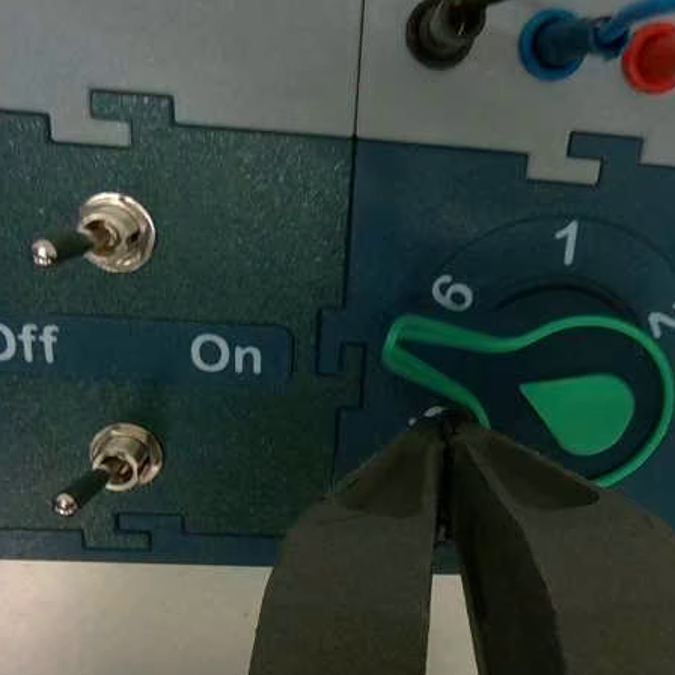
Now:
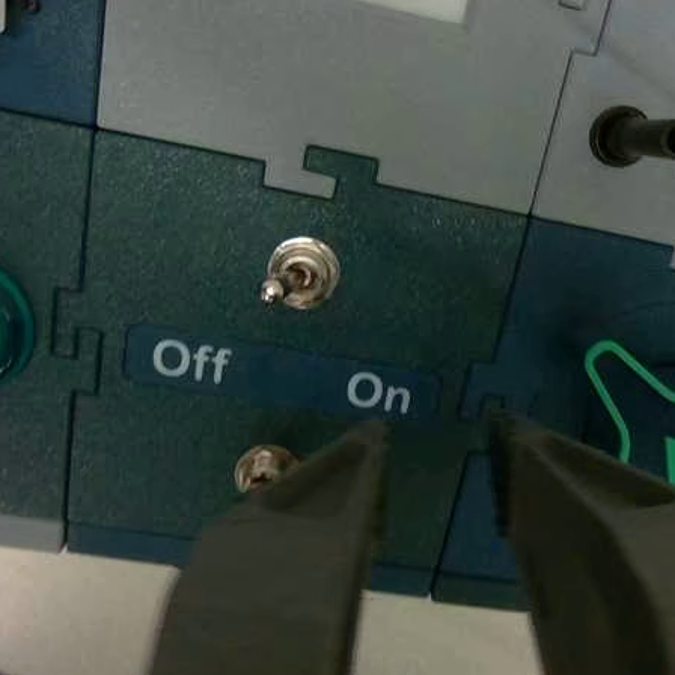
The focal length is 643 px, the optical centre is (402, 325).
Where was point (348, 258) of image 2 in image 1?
[161, 210]
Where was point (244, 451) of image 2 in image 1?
[96, 431]
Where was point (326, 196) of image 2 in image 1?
[122, 145]
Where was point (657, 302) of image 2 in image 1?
[520, 219]
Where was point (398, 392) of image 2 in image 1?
[247, 351]
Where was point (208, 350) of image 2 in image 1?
[33, 328]
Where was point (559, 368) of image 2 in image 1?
[419, 305]
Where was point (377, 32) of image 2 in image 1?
out of view
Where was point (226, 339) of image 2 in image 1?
[49, 315]
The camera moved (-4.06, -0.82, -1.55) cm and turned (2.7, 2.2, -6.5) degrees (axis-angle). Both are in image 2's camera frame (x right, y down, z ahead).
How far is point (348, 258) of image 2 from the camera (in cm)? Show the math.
Match in image 1: (161, 210)
Lens distortion: small
Corrected for the turn = (161, 210) rotated by (-2.7, -2.2, 6.5) degrees = (148, 211)
Parallax in x = 148 - 348 = -200 px
Pixels from centre = 148 - 402 = -254 px
Depth = (focal length × move right - pixels from centre × move ahead) / parallax = (643 × (-4.06) - (-254) × (-1.55)) / (-200) = (-2610.58 - 393.7) / (-200) = -3004.28 / (-200) = 15.0 cm
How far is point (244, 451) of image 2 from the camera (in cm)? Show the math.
Match in image 1: (96, 431)
Lens distortion: small
Corrected for the turn = (96, 431) rotated by (-2.7, -2.2, 6.5) degrees = (51, 427)
Parallax in x = 51 - 244 = -193 px
Pixels from centre = 51 - 402 = -351 px
Depth = (focal length × move right - pixels from centre × move ahead) / parallax = (643 × (-4.06) - (-351) × (-1.55)) / (-193) = (-2610.58 - 544.05) / (-193) = -3154.63 / (-193) = 16.3 cm
